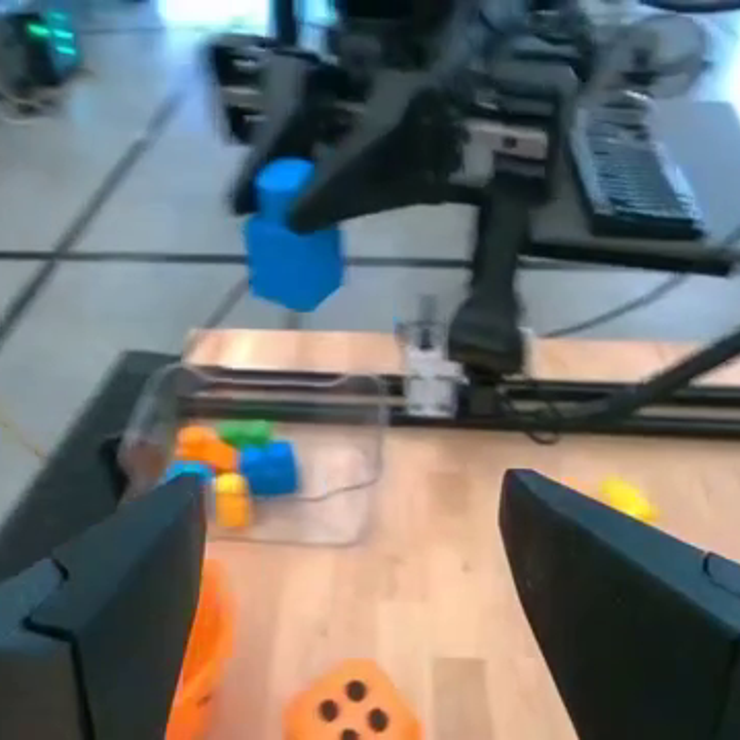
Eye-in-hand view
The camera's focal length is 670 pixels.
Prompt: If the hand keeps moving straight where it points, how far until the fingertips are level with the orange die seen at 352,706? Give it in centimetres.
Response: 27.5 cm forward.

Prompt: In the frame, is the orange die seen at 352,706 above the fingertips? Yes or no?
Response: No.

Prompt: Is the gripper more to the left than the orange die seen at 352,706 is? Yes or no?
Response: yes

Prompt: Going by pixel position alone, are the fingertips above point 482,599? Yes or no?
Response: Yes.

